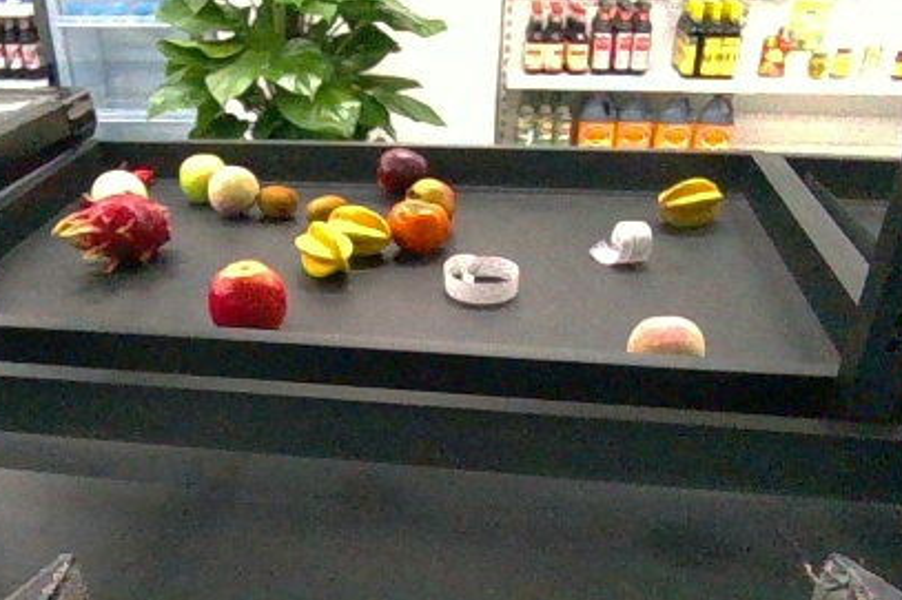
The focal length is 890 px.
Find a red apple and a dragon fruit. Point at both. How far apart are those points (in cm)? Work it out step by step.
Red apple: at (249, 291), depth ≈ 105.8 cm
Dragon fruit: at (125, 226), depth ≈ 123.9 cm
Gap across the image ≈ 22.6 cm
Depth gap = 123.9 − 105.8 = 18.1 cm
Straight-line distance = √(gap across the image² + depth gap²) = √(22.6² + 18.1²) = 29.0 cm
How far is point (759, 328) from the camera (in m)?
1.089
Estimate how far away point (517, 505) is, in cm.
79.1
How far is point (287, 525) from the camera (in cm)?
77.7
